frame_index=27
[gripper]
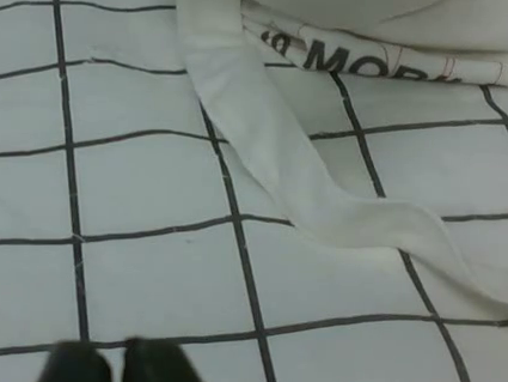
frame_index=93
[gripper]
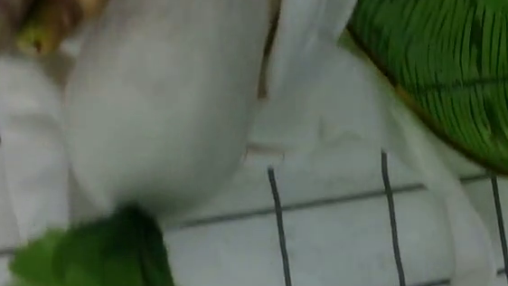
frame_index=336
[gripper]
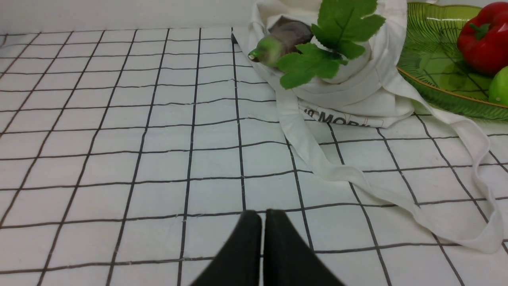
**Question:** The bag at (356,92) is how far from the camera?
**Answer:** 351 millimetres from the camera.

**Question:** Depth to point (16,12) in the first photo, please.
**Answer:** I'd estimate 394 millimetres.

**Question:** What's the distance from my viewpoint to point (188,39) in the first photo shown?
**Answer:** The depth is 379 millimetres.

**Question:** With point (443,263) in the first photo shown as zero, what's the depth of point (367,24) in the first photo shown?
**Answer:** Looks like 52 millimetres.

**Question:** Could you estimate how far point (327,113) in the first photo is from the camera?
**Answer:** Roughly 369 millimetres.

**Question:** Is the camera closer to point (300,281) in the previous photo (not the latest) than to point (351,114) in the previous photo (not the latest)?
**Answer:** no

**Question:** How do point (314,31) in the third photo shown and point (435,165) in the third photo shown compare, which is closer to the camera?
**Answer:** Point (314,31) in the third photo shown sits closer.

